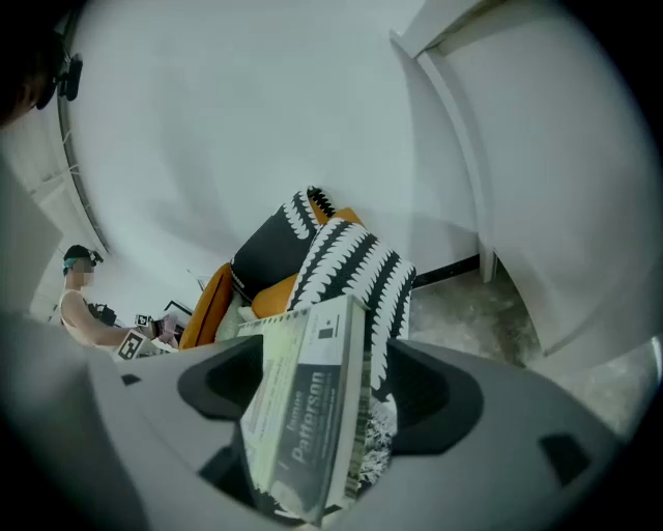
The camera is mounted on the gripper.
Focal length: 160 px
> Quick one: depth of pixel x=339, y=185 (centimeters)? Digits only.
40.0
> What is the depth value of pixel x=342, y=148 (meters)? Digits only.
0.327
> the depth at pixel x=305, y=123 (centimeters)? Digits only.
29.2
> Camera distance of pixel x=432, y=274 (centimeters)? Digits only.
58.6
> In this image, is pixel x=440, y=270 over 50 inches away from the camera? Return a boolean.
False
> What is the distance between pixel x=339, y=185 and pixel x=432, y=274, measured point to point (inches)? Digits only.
20.5
